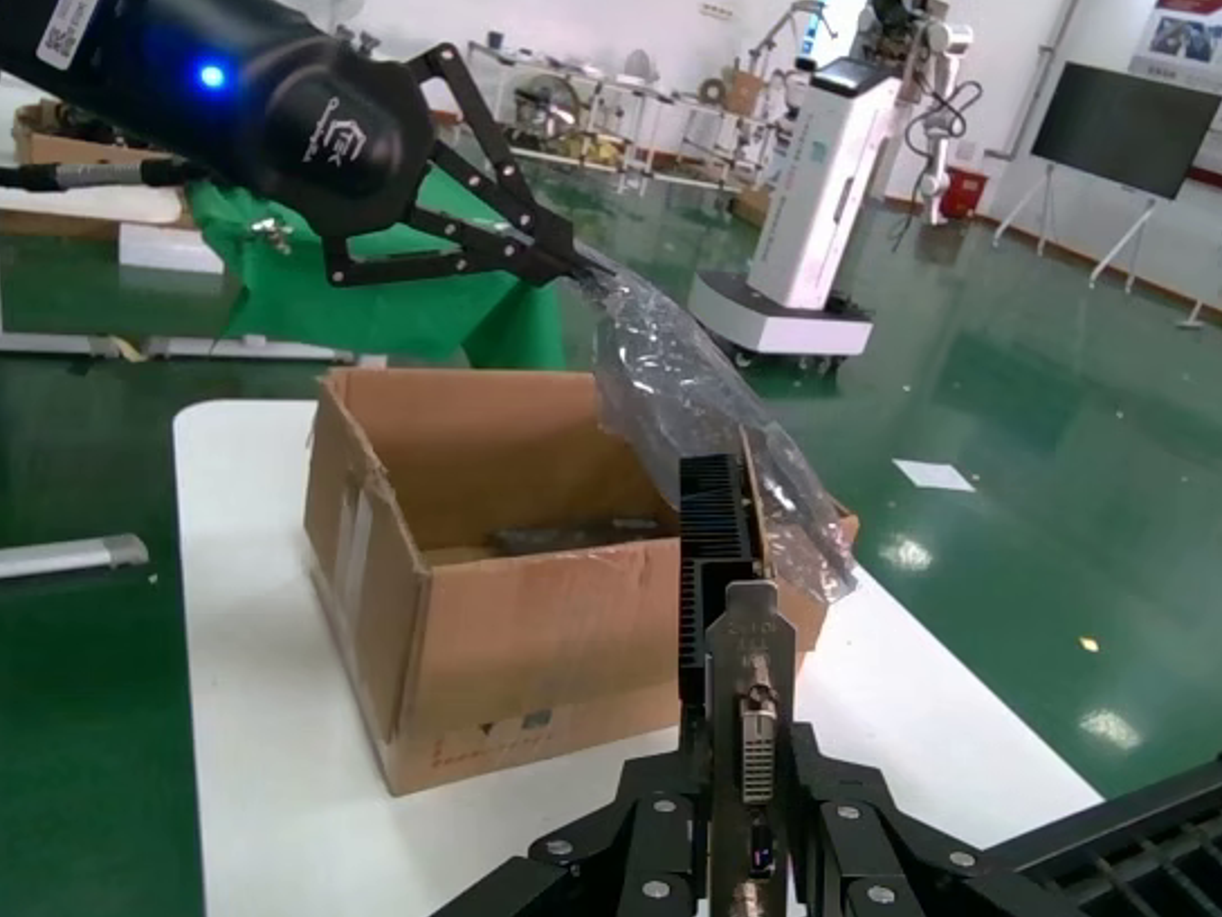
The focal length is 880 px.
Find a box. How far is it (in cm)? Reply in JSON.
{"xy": [488, 664], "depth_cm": 49.5}
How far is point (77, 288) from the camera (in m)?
2.595
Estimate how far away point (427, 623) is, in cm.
45.8
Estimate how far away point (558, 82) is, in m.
5.901
